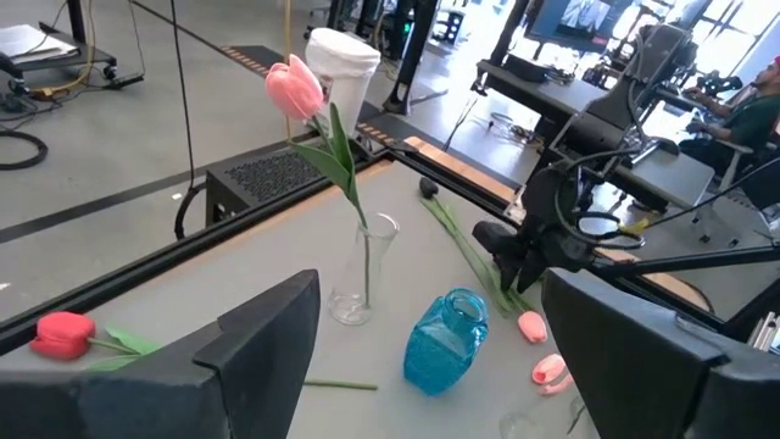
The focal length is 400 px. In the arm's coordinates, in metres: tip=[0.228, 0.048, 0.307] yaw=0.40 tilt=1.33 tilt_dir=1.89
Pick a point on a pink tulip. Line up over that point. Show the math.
Pink tulip: at (294, 87)
Where the gripper would land: below the picture
Error right in the picture ≈ -0.077 m
Error up in the picture ≈ 0.206 m
Picture right, in the arm's axes = (cos(yaw), sin(yaw)) = (cos(0.40), sin(0.40)) = (0.921, 0.389)
Picture up, in the arm's axes = (-sin(yaw), cos(yaw)) = (-0.389, 0.921)
Move = error right * picture right + error up * picture up = -0.077 * (0.921, 0.389) + 0.206 * (-0.389, 0.921) = (-0.151, 0.160) m
New position = tip + move = (0.228, 0.048) + (-0.151, 0.160) = (0.077, 0.208) m
Distance to move = sqrt((-0.151)^2 + 0.160^2) = 0.220 m
Lined up already (within 0.02 m)? 0.220 >= 0.02, so no
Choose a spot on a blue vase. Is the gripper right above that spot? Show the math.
Blue vase: at (451, 329)
Where the gripper would land: below the picture
Error right in the picture ≈ 0.117 m
Error up in the picture ≈ 0.184 m
Picture right, in the arm's axes = (cos(yaw), sin(yaw)) = (cos(0.40), sin(0.40)) = (0.921, 0.389)
Picture up, in the arm's axes = (-sin(yaw), cos(yaw)) = (-0.389, 0.921)
Move = error right * picture right + error up * picture up = 0.117 * (0.921, 0.389) + 0.184 * (-0.389, 0.921) = (0.036, 0.215) m
New position = tip + move = (0.228, 0.048) + (0.036, 0.215) = (0.264, 0.263) m
Distance to move = sqrt(0.036^2 + 0.215^2) = 0.218 m
Lined up (within 0.02 m)? 0.218 >= 0.02, so no
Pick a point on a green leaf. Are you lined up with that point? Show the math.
Green leaf: at (131, 342)
Where the gripper would land: below the picture
Error right in the picture ≈ -0.180 m
Error up in the picture ≈ 0.170 m
Picture right, in the arm's axes = (cos(yaw), sin(yaw)) = (cos(0.40), sin(0.40)) = (0.921, 0.389)
Picture up, in the arm's axes = (-sin(yaw), cos(yaw)) = (-0.389, 0.921)
Move = error right * picture right + error up * picture up = -0.180 * (0.921, 0.389) + 0.170 * (-0.389, 0.921) = (-0.232, 0.087) m
New position = tip + move = (0.228, 0.048) + (-0.232, 0.087) = (-0.004, 0.135) m
Distance to move = sqrt((-0.232)^2 + 0.087^2) = 0.248 m
Lined up (within 0.02 m)? 0.248 >= 0.02, so no
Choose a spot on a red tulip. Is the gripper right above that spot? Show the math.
Red tulip: at (66, 328)
Where the gripper would land: below the picture
Error right in the picture ≈ -0.232 m
Error up in the picture ≈ 0.162 m
Picture right, in the arm's axes = (cos(yaw), sin(yaw)) = (cos(0.40), sin(0.40)) = (0.921, 0.389)
Picture up, in the arm's axes = (-sin(yaw), cos(yaw)) = (-0.389, 0.921)
Move = error right * picture right + error up * picture up = -0.232 * (0.921, 0.389) + 0.162 * (-0.389, 0.921) = (-0.277, 0.059) m
New position = tip + move = (0.228, 0.048) + (-0.277, 0.059) = (-0.049, 0.107) m
Distance to move = sqrt((-0.277)^2 + 0.059^2) = 0.283 m
Lined up (within 0.02 m)? 0.283 >= 0.02, so no
